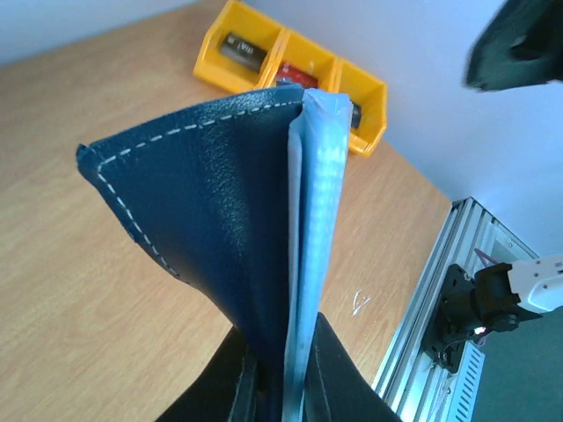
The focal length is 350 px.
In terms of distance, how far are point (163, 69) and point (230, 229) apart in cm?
61.6

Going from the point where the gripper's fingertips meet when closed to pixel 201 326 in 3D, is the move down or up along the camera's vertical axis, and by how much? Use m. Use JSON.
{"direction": "down", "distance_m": 0.116}

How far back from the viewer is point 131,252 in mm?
441

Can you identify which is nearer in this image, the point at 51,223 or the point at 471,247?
the point at 51,223

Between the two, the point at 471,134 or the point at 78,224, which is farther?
the point at 471,134

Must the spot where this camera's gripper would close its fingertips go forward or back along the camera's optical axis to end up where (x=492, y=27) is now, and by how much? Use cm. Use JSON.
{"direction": "forward", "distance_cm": 2.0}

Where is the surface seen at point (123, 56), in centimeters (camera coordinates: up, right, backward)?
(25.7, -26.3, -57.8)

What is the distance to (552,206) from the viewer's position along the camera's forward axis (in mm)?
711

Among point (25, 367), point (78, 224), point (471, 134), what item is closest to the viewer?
point (25, 367)

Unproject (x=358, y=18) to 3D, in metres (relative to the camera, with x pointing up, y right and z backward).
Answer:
(0.384, 0.161, -0.692)

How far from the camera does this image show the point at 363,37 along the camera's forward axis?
70.7cm

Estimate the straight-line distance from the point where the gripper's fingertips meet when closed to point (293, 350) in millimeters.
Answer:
23

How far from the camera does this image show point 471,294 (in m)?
0.55

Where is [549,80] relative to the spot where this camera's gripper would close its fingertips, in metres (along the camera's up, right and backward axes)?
(0.092, 0.122, -0.060)

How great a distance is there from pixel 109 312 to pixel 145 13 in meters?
0.54

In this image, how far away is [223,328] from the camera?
0.45 meters

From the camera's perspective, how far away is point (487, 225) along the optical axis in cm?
76.8

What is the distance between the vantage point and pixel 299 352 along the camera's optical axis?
0.237ft

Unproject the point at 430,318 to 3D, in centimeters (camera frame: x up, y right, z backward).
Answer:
(-18.7, 25.8, -58.1)

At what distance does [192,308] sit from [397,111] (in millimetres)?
601

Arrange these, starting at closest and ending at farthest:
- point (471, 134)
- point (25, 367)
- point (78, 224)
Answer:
point (25, 367) → point (78, 224) → point (471, 134)

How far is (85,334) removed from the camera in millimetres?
382

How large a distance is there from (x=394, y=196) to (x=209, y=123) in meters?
0.68

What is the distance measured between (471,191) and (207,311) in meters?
0.66

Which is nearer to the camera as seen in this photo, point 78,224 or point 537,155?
point 78,224

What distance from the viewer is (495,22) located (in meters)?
0.12
